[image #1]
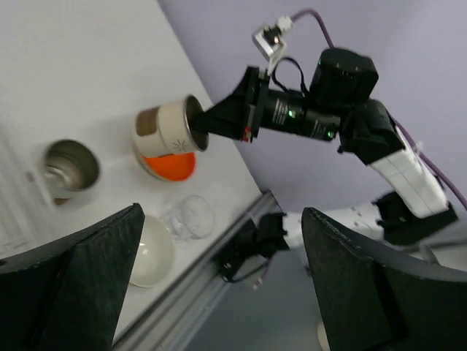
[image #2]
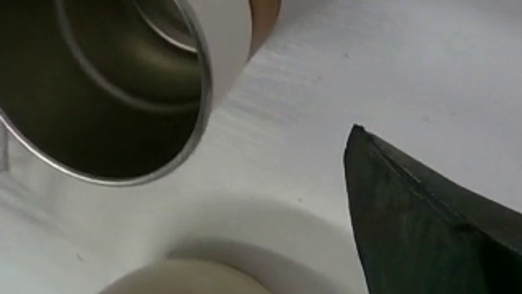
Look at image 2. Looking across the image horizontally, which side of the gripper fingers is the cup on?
left

